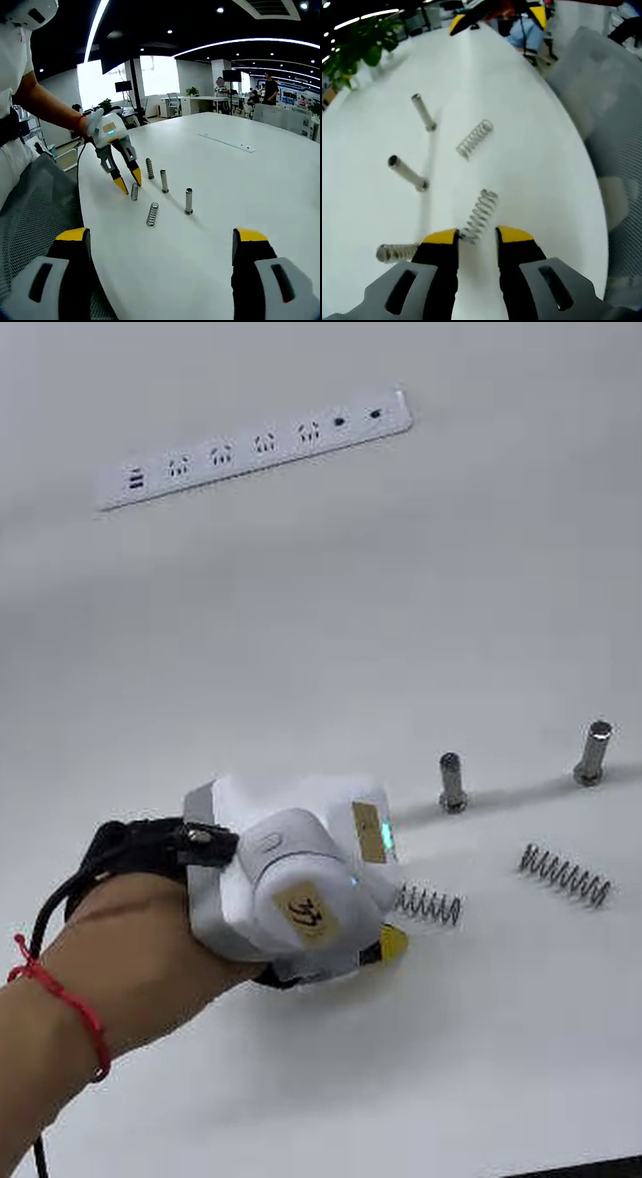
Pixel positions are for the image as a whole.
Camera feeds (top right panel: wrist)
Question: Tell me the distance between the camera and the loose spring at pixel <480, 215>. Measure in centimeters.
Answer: 12.9

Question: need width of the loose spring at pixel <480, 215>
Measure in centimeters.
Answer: 2.0

